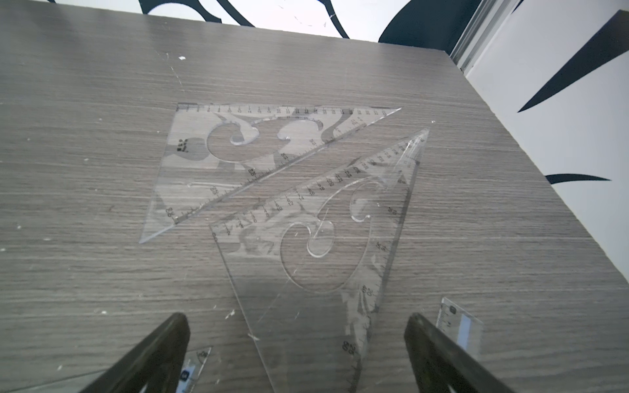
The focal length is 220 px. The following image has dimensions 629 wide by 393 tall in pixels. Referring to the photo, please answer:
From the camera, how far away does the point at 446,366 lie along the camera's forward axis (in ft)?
0.234

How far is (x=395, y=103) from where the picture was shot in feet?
0.893

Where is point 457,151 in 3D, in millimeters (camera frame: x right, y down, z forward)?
(163, -47, 234)

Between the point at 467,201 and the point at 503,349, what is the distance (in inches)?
4.21

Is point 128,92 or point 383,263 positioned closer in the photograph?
point 383,263

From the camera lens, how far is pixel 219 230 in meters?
0.155

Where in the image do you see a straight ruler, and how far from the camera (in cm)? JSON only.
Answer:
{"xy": [459, 326], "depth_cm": 13.7}

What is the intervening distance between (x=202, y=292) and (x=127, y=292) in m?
0.043

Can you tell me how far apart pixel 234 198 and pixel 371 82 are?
239mm

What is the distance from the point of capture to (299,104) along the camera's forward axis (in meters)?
0.246

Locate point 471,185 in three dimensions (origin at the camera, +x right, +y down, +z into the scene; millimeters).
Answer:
(159, -11, 208)

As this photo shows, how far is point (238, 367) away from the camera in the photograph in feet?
0.379

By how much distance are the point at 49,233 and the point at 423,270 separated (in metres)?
0.251

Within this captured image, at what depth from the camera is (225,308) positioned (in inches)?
5.10

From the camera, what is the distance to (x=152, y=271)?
13.6cm

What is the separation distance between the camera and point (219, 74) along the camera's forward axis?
0.264 m

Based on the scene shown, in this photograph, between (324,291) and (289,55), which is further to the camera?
(289,55)

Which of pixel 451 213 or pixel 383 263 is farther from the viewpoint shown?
pixel 451 213
